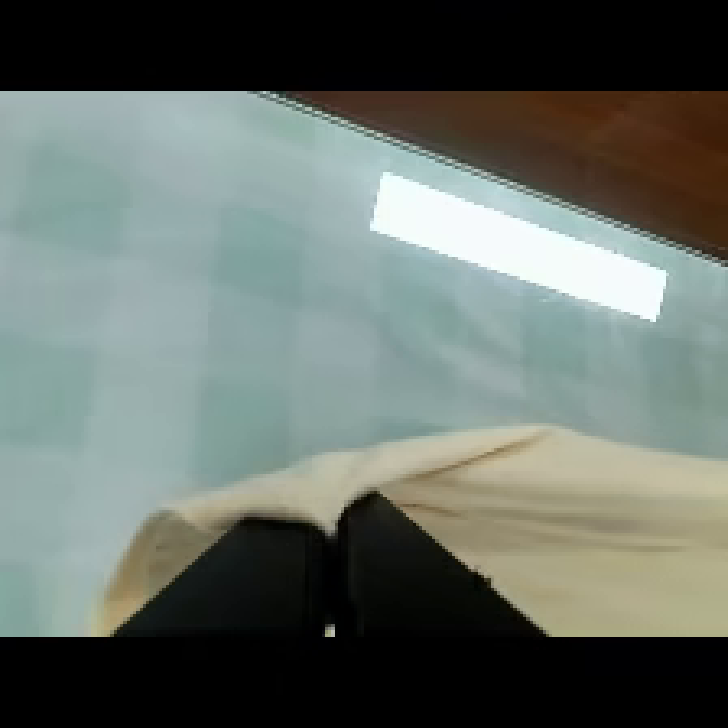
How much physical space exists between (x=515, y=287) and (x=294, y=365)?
0.13 metres

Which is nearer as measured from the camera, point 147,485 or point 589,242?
point 147,485

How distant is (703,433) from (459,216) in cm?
17.1

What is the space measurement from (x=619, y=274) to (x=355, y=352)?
16.6cm

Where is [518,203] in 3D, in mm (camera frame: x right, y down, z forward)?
(91, -88, 396)

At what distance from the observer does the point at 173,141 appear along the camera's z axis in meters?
0.33

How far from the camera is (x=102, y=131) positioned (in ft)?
1.03

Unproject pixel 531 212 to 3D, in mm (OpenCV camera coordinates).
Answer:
(98, -84, 398)

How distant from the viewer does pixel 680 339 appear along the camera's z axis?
0.42 meters

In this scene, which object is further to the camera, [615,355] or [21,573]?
[615,355]

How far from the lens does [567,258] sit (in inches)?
15.77

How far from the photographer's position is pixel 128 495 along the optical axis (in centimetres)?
28.0

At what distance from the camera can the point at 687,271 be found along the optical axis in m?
0.43

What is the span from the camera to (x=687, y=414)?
0.41m

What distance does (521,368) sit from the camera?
370 mm

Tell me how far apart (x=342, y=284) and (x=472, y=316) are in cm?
6.7

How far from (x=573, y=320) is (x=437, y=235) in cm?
8.3

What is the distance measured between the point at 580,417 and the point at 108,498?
22.3 centimetres

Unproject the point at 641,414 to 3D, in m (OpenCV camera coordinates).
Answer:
(0.152, 0.019, 0.392)

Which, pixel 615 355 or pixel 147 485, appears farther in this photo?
pixel 615 355

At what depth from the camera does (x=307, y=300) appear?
332 millimetres
